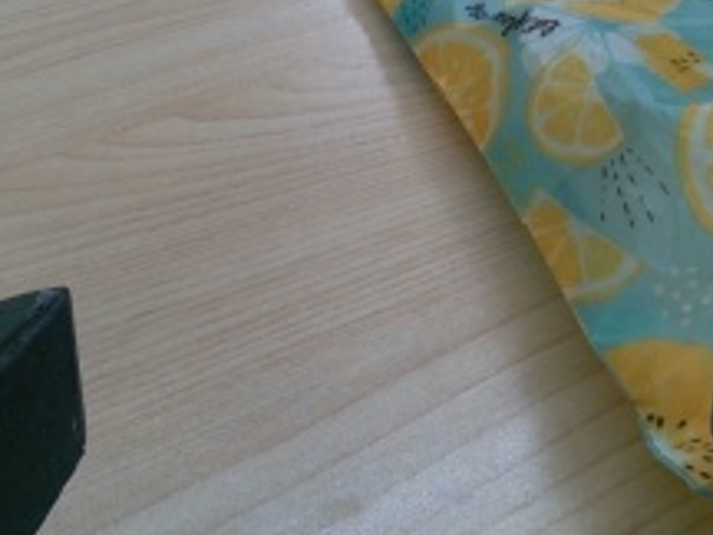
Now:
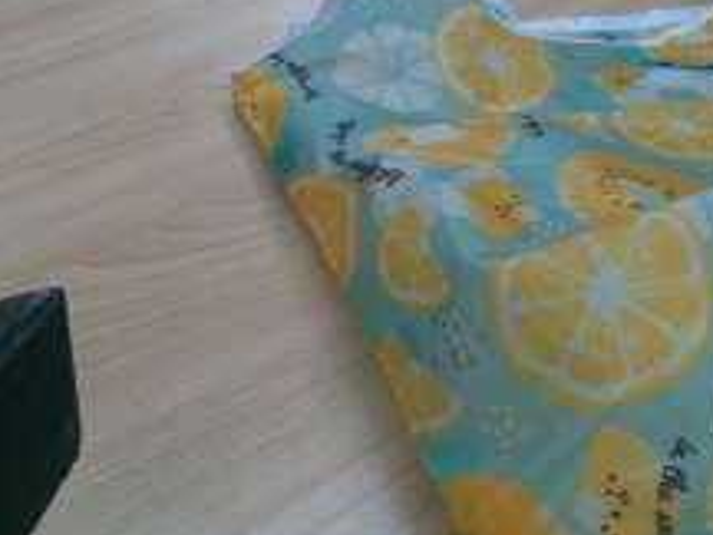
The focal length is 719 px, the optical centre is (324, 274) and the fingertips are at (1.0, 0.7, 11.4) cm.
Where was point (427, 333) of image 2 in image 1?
[592, 189]
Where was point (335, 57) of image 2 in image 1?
out of view
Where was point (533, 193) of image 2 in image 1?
[709, 52]
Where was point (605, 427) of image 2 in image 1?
out of view
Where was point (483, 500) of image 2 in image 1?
[660, 366]
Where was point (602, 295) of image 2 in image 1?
out of view
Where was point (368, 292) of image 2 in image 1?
[514, 150]
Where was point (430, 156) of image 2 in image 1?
[588, 9]
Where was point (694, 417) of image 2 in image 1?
out of view
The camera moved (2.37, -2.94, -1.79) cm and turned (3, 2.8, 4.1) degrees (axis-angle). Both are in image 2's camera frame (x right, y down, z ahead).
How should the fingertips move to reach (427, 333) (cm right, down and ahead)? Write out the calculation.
In image 1: (592, 189)
Lens distortion: small
Without the rotation = (592, 189) rotated by (-3, -2.8, -4.1) degrees = (546, 211)
Shift in y = 211 - 333 = -122 px
Pixels from centre = 211 - 274 = -63 px
Depth = (focal length × move down - pixels from centre × move ahead) / shift = (719 × (-2.94) - (-63) × (-1.79)) / (-122) = (-2113.86 - 112.77) / (-122) = -2226.63 / (-122) = 18.3 cm
Right of the camera = (x - centre x) × depth / focal length = (427 - 324) × 18.3 / 719 = 2.6 cm
Down from the camera = (y - centre y) × depth / focal length = (333 - 274) × 18.3 / 719 = 1.5 cm
Offset = (right, down, depth) - fingertips = (2.6, 1.5, 18.3) - (1.0, 0.7, 11.4) = (1.6, 0.8, 6.9) cm
Would the fingertips close on that exact spot? no
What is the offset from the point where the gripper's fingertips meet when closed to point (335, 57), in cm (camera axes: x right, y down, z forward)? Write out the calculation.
In image 1: out of view, so can't triangulate
Depth by eye ≈ 26.5 cm
Right of the camera = (x - centre x) × depth / focal length = (335 - 324) × 26.5 / 719 = 0.4 cm
Down from the camera = (y - centre y) × depth / focal length = (57 - 274) × 26.5 / 719 = -8.0 cm
Offset = (right, down, depth) - fingertips = (0.4, -8.0, 26.5) - (1.0, 0.7, 11.4) = (-0.6, -8.7, 15.1) cm
Would the fingertips close on that exact spot? no
